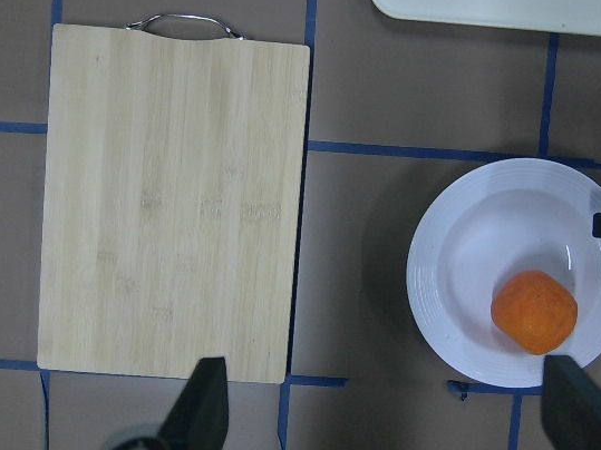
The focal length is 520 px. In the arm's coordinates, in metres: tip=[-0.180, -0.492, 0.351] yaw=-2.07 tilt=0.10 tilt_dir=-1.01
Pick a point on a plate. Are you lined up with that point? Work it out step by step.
Plate: pixel (516, 215)
Spot straight below the gripper: (338, 233)
Error right in the picture ≈ 0.178 m
Error up in the picture ≈ 0.014 m
Picture right, in the arm's axes = (cos(yaw), sin(yaw)) = (cos(-2.07), sin(-2.07)) = (-0.479, -0.878)
Picture up, in the arm's axes = (-sin(yaw), cos(yaw)) = (0.878, -0.479)
Move = error right × picture right + error up × picture up = 0.178 × (-0.479, -0.878) + 0.014 × (0.878, -0.479) = (-0.073, -0.163) m
New position = tip + move = (-0.180, -0.492) + (-0.073, -0.163) = (-0.253, -0.655) m
Length of the move = √((-0.073)² + (-0.163)²) = 0.179 m
Lined up (within 0.02 m)? 0.179 ≥ 0.02, so no
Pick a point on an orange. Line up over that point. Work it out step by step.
Orange: pixel (533, 307)
Spot straight below the gripper: (338, 233)
Error right in the picture ≈ 0.171 m
Error up in the picture ≈ -0.064 m
Picture right, in the arm's axes = (cos(yaw), sin(yaw)) = (cos(-2.07), sin(-2.07)) = (-0.479, -0.878)
Picture up, in the arm's axes = (-sin(yaw), cos(yaw)) = (0.878, -0.479)
Move = error right × picture right + error up × picture up = 0.171 × (-0.479, -0.878) + (-0.064) × (0.878, -0.479) = (-0.138, -0.119) m
New position = tip + move = (-0.180, -0.492) + (-0.138, -0.119) = (-0.318, -0.611) m
Length of the move = √((-0.138)² + (-0.119)²) = 0.182 m
Lined up before moving (within 0.02 m)? 0.182 ≥ 0.02, so no
